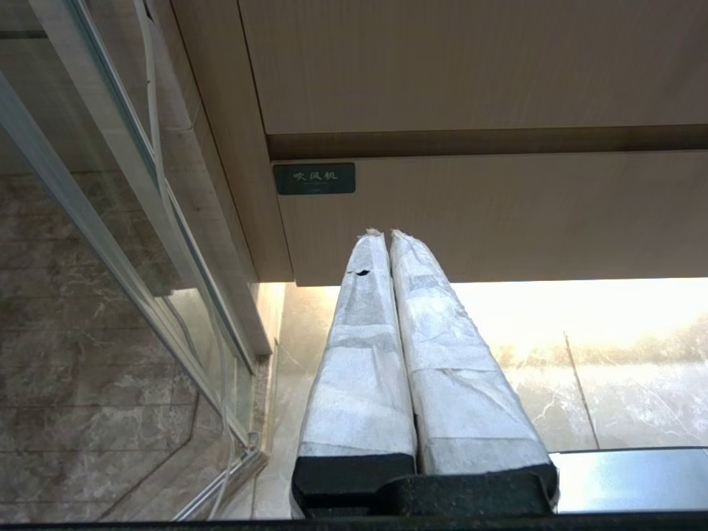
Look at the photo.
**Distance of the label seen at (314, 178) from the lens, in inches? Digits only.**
23.7

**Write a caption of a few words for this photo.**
Wrapped gripper facing a wood-look cabinet

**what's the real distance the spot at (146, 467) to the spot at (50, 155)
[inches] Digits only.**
24.7

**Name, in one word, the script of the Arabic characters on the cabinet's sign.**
Chinese

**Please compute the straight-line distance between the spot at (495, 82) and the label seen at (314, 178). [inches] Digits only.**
9.3

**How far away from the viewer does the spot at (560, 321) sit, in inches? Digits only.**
38.4

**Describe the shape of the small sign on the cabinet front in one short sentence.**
It is a wide rectangle with slightly rounded corners.

